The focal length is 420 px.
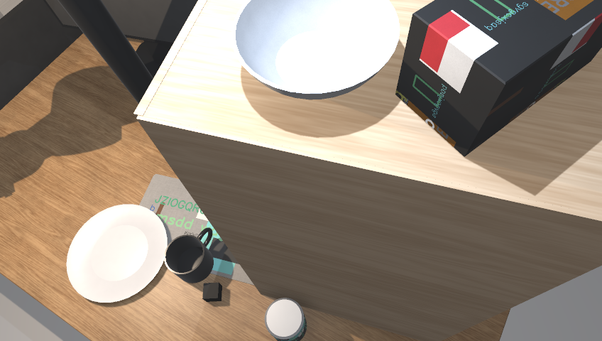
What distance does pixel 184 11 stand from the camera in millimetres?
992

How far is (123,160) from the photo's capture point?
1086 mm

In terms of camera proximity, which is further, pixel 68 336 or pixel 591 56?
pixel 68 336

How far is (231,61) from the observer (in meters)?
0.34

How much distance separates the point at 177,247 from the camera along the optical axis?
91.8 cm

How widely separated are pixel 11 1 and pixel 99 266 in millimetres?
1150

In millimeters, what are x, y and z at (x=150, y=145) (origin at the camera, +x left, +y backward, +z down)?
(398, -1103, -65)

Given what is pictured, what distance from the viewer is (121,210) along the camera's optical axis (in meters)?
1.00

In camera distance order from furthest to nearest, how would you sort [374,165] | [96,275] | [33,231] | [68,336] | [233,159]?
[68,336]
[33,231]
[96,275]
[233,159]
[374,165]

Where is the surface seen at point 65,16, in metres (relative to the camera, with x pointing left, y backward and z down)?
(0.642, -1.135, -0.419)

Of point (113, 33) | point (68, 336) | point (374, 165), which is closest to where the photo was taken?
point (374, 165)

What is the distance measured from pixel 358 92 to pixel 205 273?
0.70 meters

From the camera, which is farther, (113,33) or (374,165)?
(113,33)

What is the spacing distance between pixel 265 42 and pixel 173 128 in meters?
0.10

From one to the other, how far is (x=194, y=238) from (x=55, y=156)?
0.51 meters

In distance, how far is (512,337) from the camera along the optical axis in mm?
1431

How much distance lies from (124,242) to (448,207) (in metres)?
0.86

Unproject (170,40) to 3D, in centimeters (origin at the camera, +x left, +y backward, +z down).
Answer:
(34.7, -110.1, -34.5)

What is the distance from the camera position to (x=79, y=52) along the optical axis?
50.48 inches

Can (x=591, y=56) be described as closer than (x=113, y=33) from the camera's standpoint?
Yes

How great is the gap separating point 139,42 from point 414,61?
3.962 feet

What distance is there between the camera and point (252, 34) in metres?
0.33

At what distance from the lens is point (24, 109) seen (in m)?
1.19
